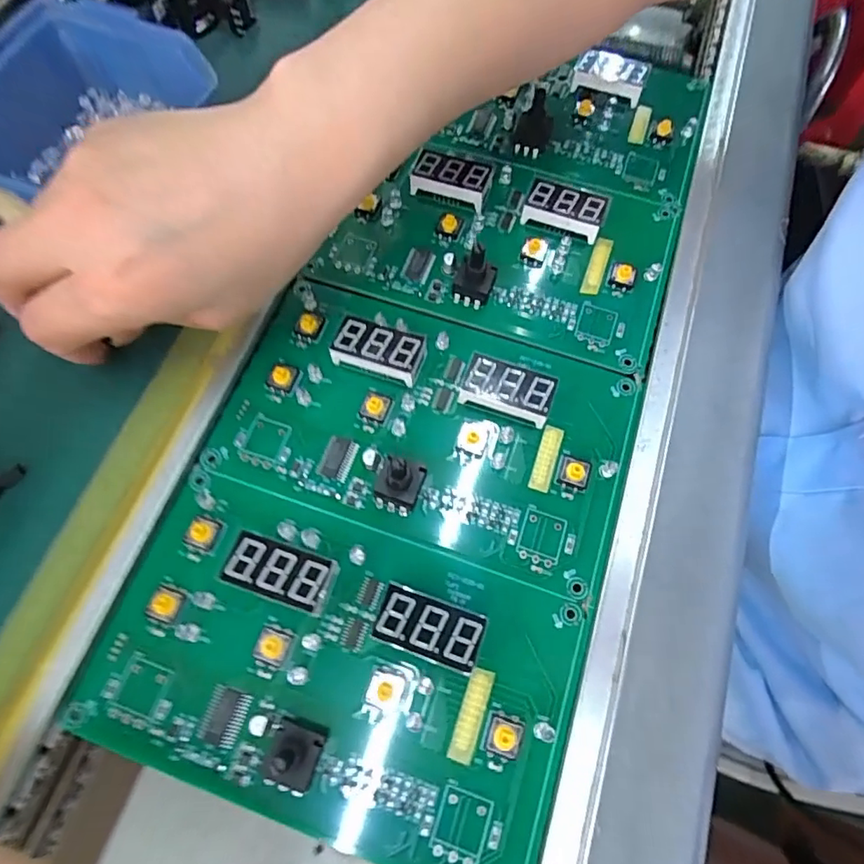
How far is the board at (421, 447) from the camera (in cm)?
22.5
